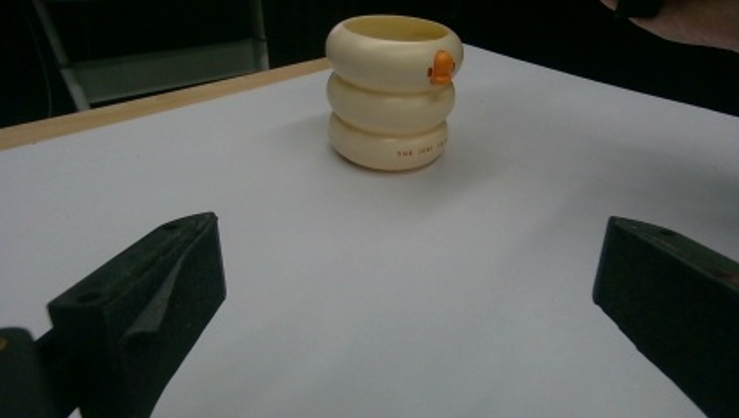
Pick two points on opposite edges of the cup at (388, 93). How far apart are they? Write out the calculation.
True size ≈ 9.7 cm
Opposite edges: (326, 93), (454, 93)
Size in pixels = 454 - 326 = 128 px
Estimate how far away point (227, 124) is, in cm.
36.4
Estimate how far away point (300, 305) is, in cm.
20.1
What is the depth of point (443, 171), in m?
0.314
